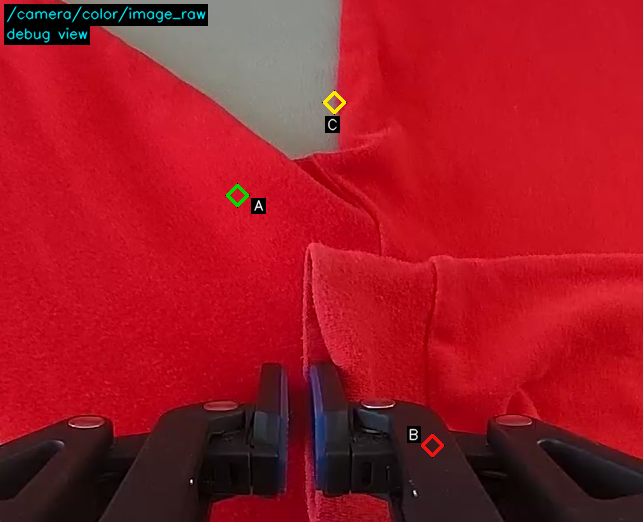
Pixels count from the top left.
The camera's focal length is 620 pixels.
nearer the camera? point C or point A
point A
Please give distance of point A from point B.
127 mm
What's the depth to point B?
91 mm
